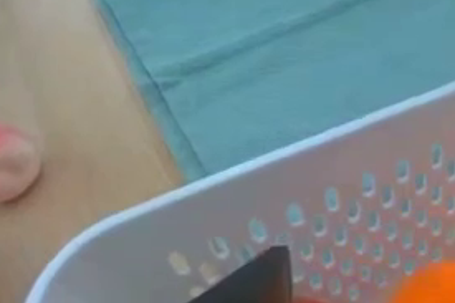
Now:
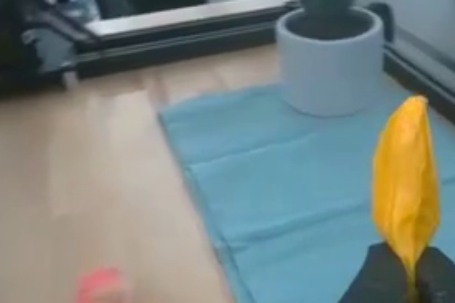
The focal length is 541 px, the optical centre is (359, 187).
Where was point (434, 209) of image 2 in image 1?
moved
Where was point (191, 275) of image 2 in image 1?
[113, 125]
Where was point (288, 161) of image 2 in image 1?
out of view
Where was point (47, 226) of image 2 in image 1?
out of view
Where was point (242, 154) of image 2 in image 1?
out of view
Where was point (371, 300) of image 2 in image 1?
on the gripper
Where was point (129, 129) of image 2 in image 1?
out of view
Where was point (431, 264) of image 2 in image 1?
on the gripper
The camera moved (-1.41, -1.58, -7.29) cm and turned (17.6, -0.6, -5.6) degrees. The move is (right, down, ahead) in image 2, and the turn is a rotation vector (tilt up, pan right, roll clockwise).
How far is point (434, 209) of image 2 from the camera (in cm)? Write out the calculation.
Same point in image 1: it moved, so can't triangulate
Estimated depth ≈ 11.2 cm
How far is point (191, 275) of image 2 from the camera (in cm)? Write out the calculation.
Same point in image 1: (113, 125)
Lens distortion: small
Without the rotation = (113, 125) rotated by (-17.6, 0.6, 5.6) degrees = (118, 269)
Disparity in x = 118 − 191 = -73 px
Pixels from centre = 118 − 359 = -241 px
Depth = (focal length × move right − pixels from centre × move ahead) ÷ disparity = (541 × (-1.41) − (-241) × (-7.29)) ÷ (-73) = (-762.81 − 1756.89) ÷ (-73) = -2519.7 ÷ (-73) = 34.5 cm
